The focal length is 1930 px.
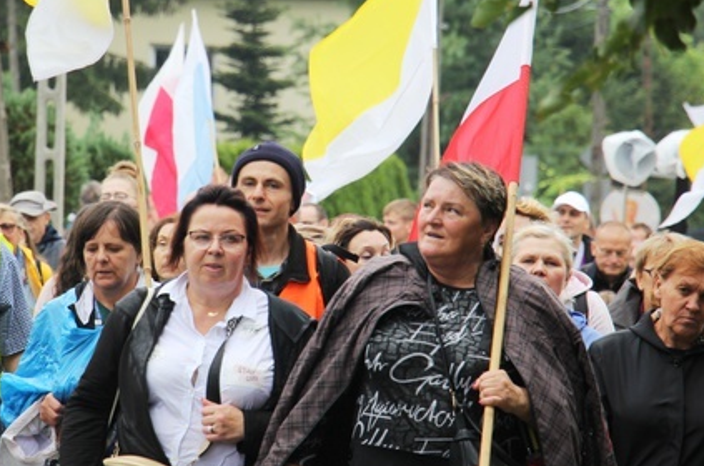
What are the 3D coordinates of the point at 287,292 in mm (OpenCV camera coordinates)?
(-224, 204, 6662)

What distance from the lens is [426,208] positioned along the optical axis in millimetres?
5666

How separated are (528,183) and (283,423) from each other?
24.6 metres

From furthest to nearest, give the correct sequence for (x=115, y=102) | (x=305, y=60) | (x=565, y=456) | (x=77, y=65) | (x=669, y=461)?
(x=305, y=60) > (x=115, y=102) > (x=77, y=65) > (x=669, y=461) > (x=565, y=456)

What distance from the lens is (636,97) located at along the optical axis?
49520 mm

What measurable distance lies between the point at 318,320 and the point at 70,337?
1.25m

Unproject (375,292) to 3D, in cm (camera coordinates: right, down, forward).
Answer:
(7, 17, 563)

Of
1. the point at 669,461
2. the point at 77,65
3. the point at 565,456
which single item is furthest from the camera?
the point at 77,65

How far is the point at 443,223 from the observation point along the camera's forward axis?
5.60m

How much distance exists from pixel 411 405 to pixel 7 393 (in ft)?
6.15

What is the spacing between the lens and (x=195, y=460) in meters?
5.62

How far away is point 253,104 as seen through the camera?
56551mm

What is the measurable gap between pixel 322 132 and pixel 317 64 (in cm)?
37

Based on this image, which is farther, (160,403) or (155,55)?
(155,55)

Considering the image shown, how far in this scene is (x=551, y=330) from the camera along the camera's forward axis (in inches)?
223

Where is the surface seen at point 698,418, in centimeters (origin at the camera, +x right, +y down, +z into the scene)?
(116, 62, 648)

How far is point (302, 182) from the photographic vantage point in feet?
22.8

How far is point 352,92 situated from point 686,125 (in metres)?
43.5

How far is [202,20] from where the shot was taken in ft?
209

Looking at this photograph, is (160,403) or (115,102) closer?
(160,403)

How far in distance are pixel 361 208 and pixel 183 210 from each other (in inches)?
1313

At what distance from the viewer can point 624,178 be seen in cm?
2113

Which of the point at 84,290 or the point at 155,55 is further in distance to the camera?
the point at 155,55
